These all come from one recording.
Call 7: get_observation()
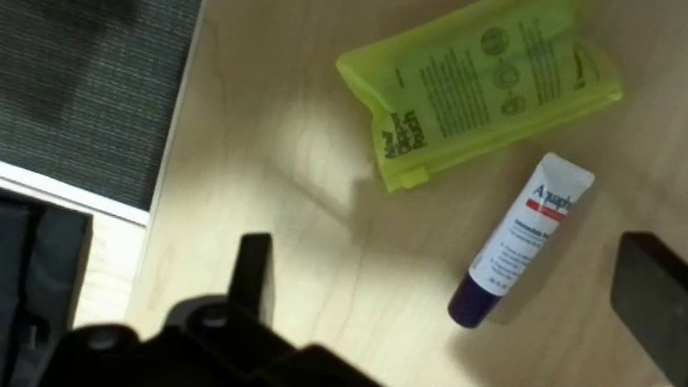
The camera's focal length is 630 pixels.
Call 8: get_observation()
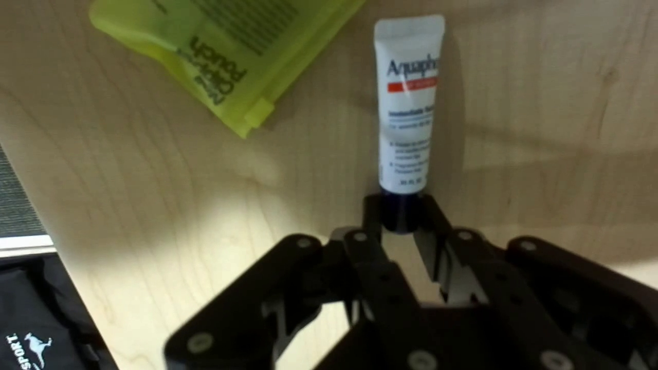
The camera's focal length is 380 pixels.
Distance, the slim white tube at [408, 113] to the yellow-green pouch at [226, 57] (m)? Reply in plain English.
The distance of the slim white tube at [408, 113] from the yellow-green pouch at [226, 57] is about 0.065 m.
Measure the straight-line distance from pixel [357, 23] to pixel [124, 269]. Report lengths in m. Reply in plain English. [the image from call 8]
The straight-line distance between pixel [357, 23] and pixel [124, 269] is 0.150 m.
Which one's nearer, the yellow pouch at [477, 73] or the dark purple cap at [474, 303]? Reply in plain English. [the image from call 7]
In the comparison between the yellow pouch at [477, 73] and the dark purple cap at [474, 303], the closer to the camera is the yellow pouch.
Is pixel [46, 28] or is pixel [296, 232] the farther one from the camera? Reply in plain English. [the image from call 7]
Comparing pixel [46, 28] with pixel [296, 232], the object at greater depth is pixel [46, 28].
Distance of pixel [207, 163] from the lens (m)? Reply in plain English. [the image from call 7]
The camera is separated from pixel [207, 163] by 0.267 m.
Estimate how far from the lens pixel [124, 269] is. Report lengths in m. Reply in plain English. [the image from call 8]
Pixel [124, 269] has a depth from the camera of 0.176 m.
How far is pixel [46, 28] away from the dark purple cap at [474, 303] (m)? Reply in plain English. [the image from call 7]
As the crow flies, pixel [46, 28] to the dark purple cap at [474, 303] is 0.955 m.
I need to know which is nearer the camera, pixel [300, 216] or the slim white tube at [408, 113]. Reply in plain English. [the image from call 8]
Between the slim white tube at [408, 113] and pixel [300, 216], the nearer to the camera turns out to be the slim white tube at [408, 113].
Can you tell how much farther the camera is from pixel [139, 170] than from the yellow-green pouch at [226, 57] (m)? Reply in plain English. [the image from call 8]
The extra depth of pixel [139, 170] over the yellow-green pouch at [226, 57] is 0.033 m.
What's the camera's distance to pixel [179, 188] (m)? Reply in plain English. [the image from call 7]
By my estimate, pixel [179, 188] is 0.272 m from the camera.
